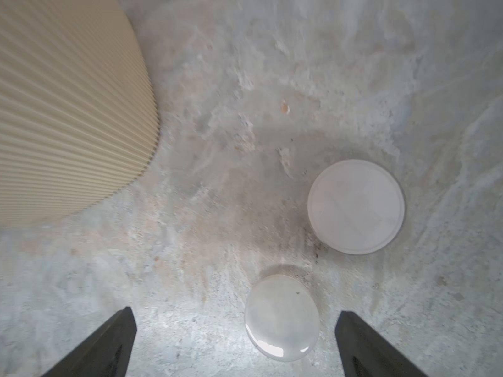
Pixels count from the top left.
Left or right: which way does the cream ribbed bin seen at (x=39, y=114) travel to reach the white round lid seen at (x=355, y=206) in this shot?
Right.

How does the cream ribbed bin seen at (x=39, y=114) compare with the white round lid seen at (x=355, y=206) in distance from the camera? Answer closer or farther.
Closer.

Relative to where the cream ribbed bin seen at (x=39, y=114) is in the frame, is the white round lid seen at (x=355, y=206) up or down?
Down.

